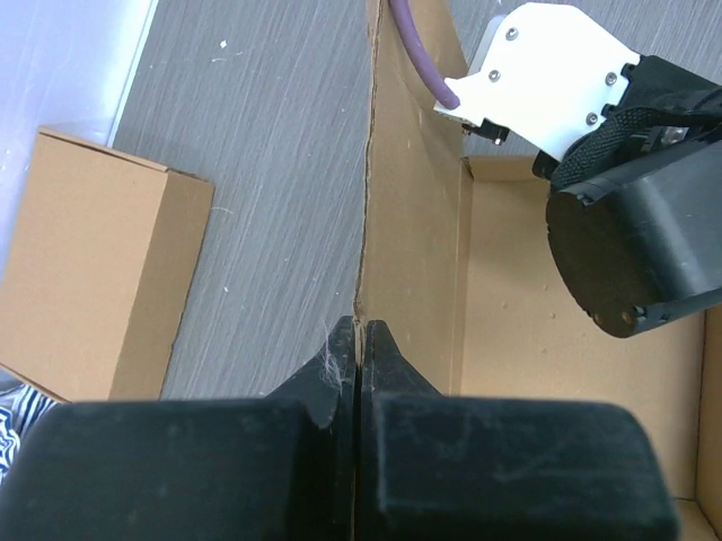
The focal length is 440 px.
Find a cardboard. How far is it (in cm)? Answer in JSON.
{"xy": [111, 225], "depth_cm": 42.7}
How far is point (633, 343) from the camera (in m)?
0.335
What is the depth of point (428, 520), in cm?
3.2
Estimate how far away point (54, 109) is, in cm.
47.0
